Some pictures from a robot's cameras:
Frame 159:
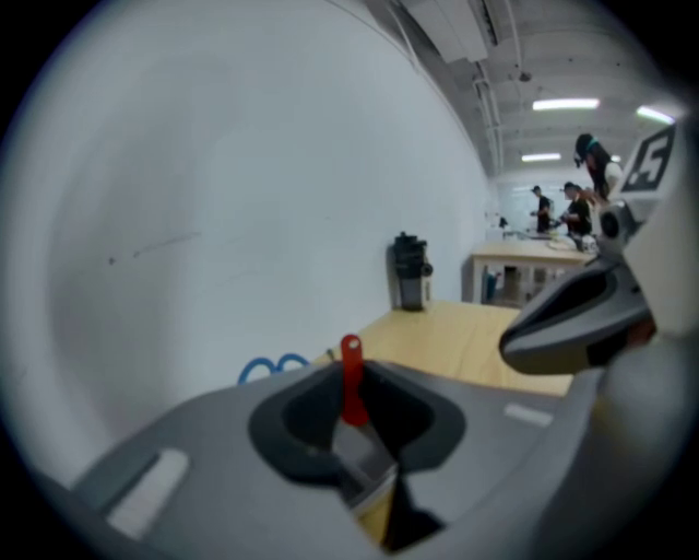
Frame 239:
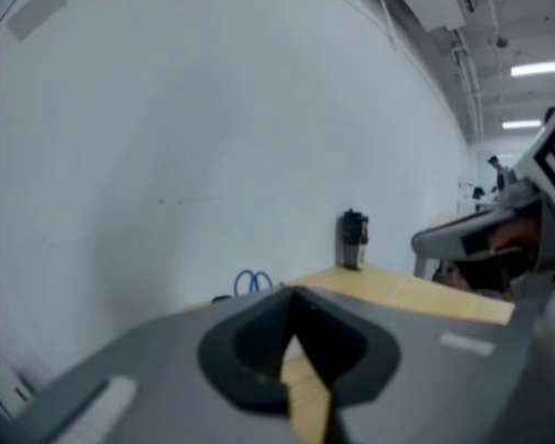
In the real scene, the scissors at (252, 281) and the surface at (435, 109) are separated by 86 inches, point to point.
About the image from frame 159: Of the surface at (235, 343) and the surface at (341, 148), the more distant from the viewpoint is the surface at (341, 148).
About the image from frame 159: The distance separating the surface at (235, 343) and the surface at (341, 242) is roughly 10 inches.
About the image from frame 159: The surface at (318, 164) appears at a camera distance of 10 inches.
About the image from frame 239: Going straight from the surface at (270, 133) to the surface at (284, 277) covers 16 inches.
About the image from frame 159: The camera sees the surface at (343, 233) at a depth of 12 inches.
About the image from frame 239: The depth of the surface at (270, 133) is 15 inches.
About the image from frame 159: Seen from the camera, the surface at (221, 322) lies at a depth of 7 inches.
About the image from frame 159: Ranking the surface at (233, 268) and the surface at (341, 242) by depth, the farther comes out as the surface at (341, 242).
